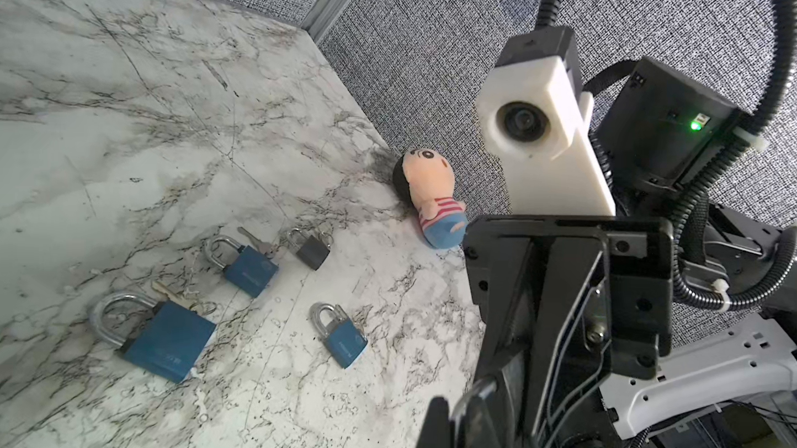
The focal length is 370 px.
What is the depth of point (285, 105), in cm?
55.1
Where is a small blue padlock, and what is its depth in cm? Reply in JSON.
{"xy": [343, 340], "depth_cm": 37.3}
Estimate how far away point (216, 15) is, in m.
0.546
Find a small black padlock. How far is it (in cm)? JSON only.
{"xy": [313, 248], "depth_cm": 41.8}
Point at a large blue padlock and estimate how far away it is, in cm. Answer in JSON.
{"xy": [166, 348], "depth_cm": 25.5}
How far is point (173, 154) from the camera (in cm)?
36.2
